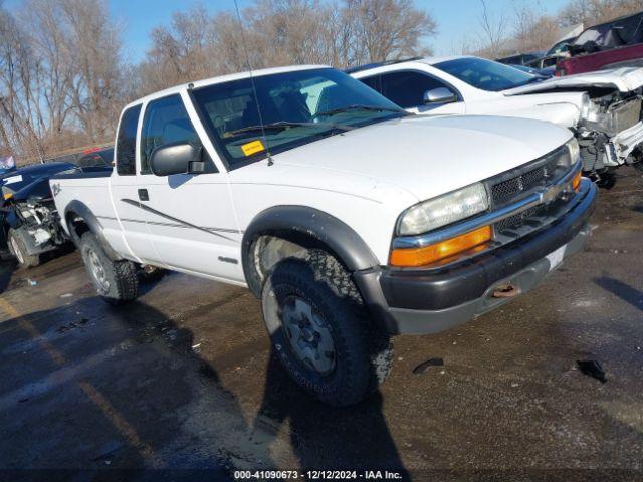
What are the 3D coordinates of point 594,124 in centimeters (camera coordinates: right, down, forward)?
(289, -124, 569)

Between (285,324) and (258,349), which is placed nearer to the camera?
(285,324)

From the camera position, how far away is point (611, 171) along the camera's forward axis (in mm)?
6395

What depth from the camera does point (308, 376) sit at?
3209 millimetres

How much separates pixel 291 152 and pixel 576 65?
8.05m

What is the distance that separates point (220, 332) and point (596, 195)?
3.06 metres

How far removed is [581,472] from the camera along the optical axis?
2.35m

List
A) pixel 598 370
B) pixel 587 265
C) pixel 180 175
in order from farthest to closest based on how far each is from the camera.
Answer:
pixel 587 265 > pixel 180 175 > pixel 598 370

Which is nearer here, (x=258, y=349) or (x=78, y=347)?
(x=258, y=349)

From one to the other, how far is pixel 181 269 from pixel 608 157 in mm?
4412

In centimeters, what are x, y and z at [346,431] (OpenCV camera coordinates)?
(13, 103, 292)

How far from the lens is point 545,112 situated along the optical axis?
18.6 ft

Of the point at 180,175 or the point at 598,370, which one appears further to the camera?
the point at 180,175

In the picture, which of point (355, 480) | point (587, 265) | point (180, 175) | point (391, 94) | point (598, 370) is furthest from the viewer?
point (391, 94)

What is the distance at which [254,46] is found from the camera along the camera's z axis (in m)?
9.16

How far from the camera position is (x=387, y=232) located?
257 centimetres

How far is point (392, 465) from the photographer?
8.58ft

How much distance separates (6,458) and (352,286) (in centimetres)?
239

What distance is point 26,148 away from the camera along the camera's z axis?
35438 mm

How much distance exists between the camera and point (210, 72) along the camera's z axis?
1291 centimetres

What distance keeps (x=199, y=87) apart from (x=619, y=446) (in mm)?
3342

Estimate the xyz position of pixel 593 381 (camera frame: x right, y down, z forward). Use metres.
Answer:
(1.49, 0.77, 2.96)

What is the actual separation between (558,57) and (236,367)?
1640 centimetres
